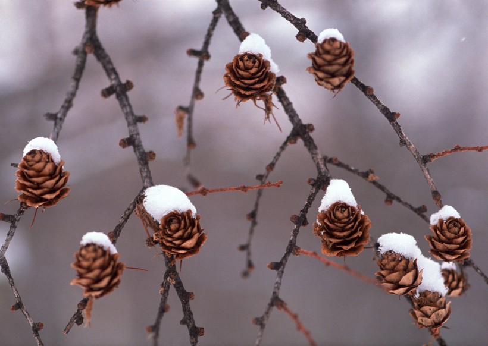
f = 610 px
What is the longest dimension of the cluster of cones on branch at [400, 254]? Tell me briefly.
6.6cm or so.
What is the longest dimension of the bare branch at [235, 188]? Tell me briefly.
4.0cm or so.
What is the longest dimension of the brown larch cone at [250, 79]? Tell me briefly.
2.7cm or so.
